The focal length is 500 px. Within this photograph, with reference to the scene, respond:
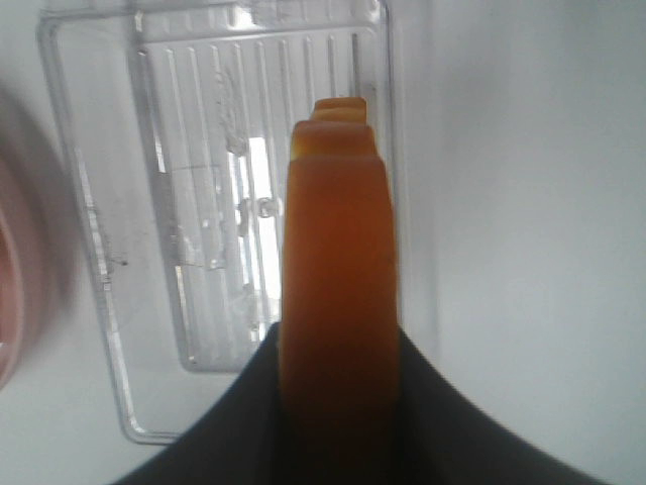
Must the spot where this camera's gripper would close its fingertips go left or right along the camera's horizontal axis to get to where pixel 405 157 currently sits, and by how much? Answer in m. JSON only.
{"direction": "right", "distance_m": 0.038}

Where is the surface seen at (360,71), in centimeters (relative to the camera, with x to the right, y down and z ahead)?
(1.7, -6.9, 22.9)

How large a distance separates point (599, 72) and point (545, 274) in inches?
3.66

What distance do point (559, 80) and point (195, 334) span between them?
21.9 cm

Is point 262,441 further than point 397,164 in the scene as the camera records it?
No

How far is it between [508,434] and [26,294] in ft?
0.81

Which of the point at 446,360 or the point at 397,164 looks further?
the point at 446,360

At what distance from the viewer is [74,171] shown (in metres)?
0.26

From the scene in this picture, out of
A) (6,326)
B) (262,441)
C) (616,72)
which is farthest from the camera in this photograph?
(6,326)

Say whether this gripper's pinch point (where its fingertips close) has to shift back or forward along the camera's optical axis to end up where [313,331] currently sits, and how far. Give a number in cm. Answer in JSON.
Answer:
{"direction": "back", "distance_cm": 4.0}

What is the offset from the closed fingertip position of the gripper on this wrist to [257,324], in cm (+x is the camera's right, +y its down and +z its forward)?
(-3.5, 2.3, 15.0)

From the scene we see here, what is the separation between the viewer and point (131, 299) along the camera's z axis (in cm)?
27.9

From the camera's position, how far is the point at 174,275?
0.882ft

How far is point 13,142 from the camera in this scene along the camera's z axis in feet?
0.86

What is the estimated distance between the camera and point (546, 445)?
26.5 cm

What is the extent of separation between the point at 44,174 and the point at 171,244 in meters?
0.07

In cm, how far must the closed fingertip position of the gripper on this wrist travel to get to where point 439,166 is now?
14.1

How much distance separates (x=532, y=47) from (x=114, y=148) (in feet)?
0.66

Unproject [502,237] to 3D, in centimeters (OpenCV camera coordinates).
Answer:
(8.5, 0.7, 24.1)

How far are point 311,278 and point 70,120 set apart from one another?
0.22 meters

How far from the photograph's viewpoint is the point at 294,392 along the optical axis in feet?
0.26

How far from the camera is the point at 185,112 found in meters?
0.25

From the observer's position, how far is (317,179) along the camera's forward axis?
8.7 cm

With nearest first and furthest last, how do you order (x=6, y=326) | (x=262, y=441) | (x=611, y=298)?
1. (x=262, y=441)
2. (x=611, y=298)
3. (x=6, y=326)

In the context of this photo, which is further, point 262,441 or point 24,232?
point 24,232

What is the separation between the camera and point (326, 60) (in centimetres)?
23.0

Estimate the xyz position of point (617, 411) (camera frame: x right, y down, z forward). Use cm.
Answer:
(14.7, 9.4, 25.5)
